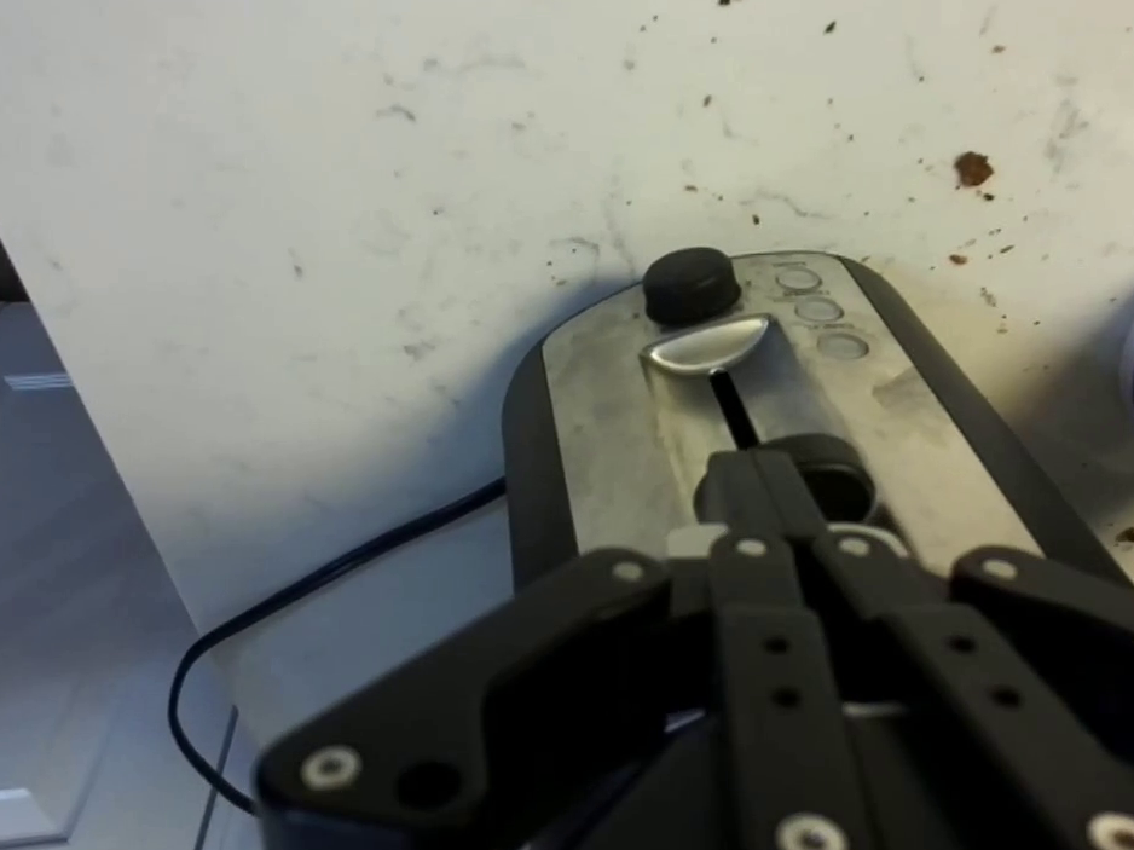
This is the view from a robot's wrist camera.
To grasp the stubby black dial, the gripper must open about 1.1 inches.
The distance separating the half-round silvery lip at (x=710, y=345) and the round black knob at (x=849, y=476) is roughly 3.2 inches.
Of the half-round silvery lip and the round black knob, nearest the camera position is the round black knob.
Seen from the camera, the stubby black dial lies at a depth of 10.2 inches.
